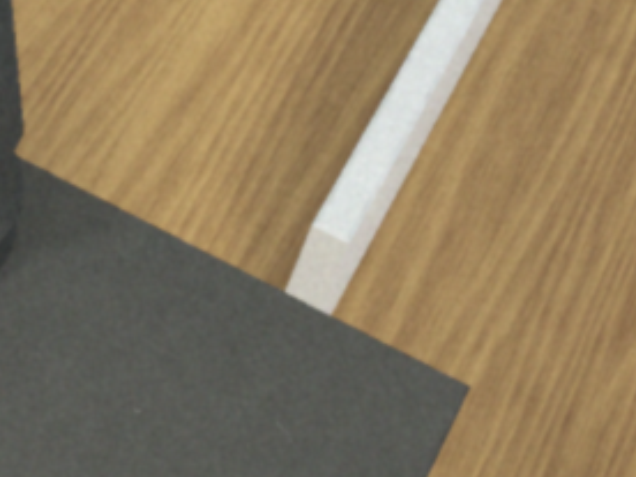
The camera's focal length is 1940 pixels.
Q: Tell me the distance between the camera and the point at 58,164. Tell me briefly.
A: Roughly 1.91 m.
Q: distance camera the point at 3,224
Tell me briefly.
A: 0.80 m, roughly.
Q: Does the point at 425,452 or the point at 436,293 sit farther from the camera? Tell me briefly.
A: The point at 436,293 sits farther back.
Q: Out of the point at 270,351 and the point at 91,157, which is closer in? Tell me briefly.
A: The point at 270,351, by the look of it.
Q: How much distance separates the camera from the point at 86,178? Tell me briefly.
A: Around 1.91 m.
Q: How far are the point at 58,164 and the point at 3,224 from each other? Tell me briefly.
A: That's roughly 1.12 m.
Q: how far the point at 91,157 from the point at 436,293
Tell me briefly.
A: ~0.37 m
